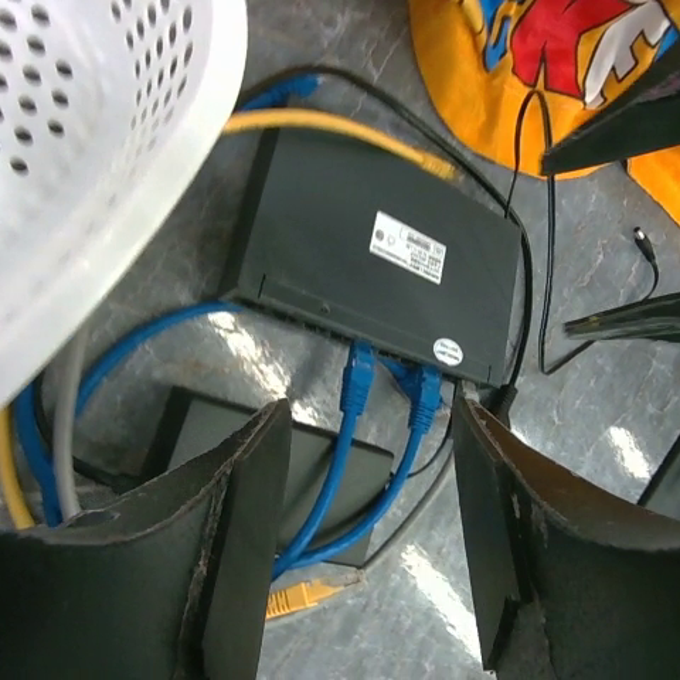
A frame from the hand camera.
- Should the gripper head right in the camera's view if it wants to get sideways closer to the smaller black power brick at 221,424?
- No.
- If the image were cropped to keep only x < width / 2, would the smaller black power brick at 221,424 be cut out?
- No.
